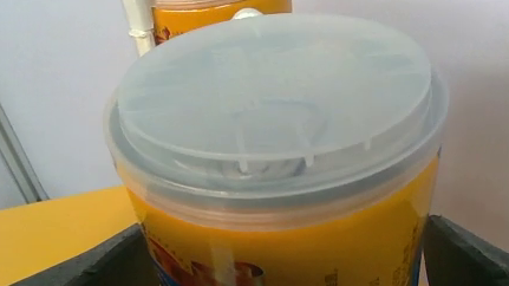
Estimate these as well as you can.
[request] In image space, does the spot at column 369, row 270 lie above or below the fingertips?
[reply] below
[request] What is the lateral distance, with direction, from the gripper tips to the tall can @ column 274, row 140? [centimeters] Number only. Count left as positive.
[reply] 0.2
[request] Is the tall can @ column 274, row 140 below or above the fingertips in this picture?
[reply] above
